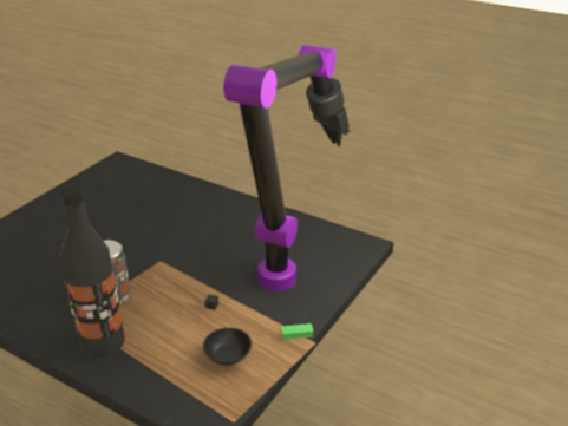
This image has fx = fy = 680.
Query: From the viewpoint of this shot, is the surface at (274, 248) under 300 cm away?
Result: yes
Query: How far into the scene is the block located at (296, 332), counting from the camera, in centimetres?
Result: It's about 114.9 cm away.
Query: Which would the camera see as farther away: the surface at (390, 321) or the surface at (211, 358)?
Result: The surface at (390, 321) is further away.
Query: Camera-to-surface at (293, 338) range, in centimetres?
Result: 115.4 cm from the camera.
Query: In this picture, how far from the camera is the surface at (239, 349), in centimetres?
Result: The depth is 112.7 cm.
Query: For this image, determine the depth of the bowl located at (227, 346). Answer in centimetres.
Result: Roughly 113.4 cm.
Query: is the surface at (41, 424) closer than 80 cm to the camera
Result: no
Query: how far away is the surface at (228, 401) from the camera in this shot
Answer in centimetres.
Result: 103.9 cm, roughly.
